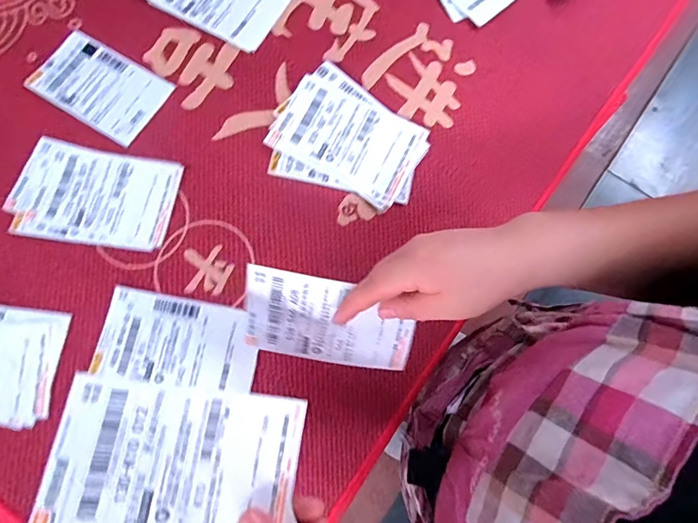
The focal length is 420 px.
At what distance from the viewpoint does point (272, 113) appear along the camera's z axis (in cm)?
39.7

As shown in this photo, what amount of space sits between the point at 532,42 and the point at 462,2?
85mm

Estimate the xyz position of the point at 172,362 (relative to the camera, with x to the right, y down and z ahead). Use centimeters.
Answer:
(-14.5, 8.3, 34.8)

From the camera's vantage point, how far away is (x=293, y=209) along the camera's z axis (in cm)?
38.1

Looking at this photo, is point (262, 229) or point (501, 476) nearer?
point (501, 476)

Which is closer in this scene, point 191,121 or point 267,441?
point 267,441

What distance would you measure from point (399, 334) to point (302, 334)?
76 mm

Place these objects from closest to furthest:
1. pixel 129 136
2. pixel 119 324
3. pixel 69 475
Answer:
pixel 69 475
pixel 119 324
pixel 129 136

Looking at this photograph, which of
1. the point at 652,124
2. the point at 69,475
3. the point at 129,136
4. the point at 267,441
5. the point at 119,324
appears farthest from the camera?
the point at 652,124

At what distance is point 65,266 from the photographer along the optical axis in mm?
370

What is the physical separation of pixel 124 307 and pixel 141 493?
6.89 inches

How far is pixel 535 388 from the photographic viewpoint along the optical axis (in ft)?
0.801

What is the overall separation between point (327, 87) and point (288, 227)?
0.142 m

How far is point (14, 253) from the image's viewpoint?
371 millimetres

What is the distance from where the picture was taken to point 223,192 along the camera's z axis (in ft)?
1.255

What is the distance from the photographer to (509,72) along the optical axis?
433 millimetres

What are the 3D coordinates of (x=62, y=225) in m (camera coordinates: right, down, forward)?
(-0.255, -0.032, 0.377)

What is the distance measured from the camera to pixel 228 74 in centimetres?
41.3

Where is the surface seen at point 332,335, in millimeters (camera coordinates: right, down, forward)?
(-13, 58, 330)

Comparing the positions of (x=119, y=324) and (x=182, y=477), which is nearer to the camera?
(x=182, y=477)

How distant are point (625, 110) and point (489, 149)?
117.3 centimetres

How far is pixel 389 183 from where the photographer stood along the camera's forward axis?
38.9 centimetres

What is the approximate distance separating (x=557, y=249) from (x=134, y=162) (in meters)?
0.363
